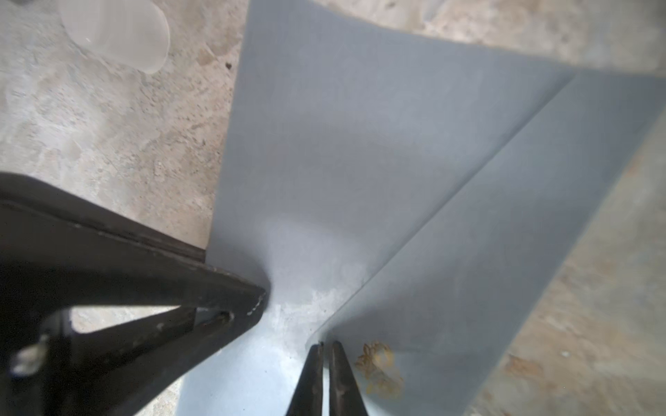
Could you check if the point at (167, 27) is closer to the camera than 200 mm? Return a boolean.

True

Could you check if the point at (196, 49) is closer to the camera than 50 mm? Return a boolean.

False

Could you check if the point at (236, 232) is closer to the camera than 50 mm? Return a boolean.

False

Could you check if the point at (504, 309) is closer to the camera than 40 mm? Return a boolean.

False

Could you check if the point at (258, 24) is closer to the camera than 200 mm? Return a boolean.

True

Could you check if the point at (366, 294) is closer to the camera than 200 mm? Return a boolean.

True

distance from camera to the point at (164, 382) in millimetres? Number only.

74

